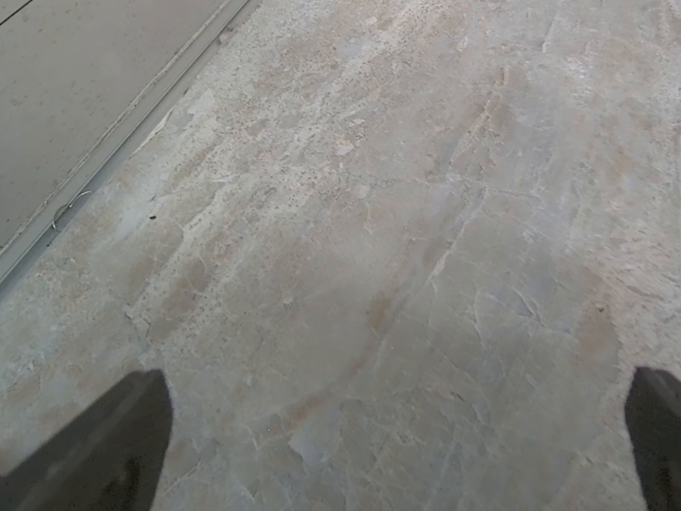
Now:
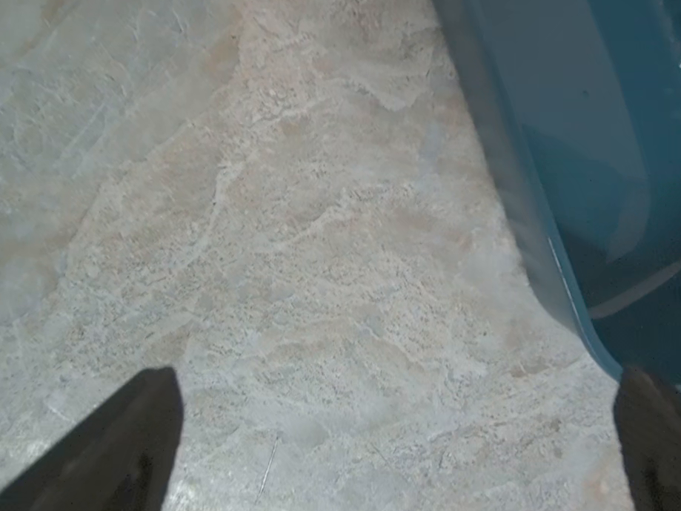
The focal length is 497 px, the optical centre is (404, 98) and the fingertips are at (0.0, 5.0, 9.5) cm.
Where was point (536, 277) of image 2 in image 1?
out of view
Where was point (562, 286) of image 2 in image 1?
out of view
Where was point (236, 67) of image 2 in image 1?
[619, 353]
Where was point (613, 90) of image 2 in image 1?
out of view
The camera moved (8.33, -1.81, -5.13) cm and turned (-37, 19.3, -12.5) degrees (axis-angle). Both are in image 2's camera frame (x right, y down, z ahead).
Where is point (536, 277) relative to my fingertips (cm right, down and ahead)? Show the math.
In image 1: out of view, so can't triangulate
Depth ≈ 24.3 cm
Right of the camera ≈ 6.5 cm
Down from the camera ≈ 8.2 cm
Offset = (right, down, depth) - fingertips = (6.5, 8.2, 24.3) - (0.0, 5.0, 9.5) = (6.5, 3.2, 14.8) cm
Between the fingers? no
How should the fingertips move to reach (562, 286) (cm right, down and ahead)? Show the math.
In image 1: out of view, so can't triangulate
Depth ≈ 20.1 cm
Right of the camera ≈ 6.4 cm
Down from the camera ≈ 7.1 cm
Offset = (right, down, depth) - fingertips = (6.4, 7.1, 20.1) - (0.0, 5.0, 9.5) = (6.4, 2.1, 10.6) cm
Between the fingers? no
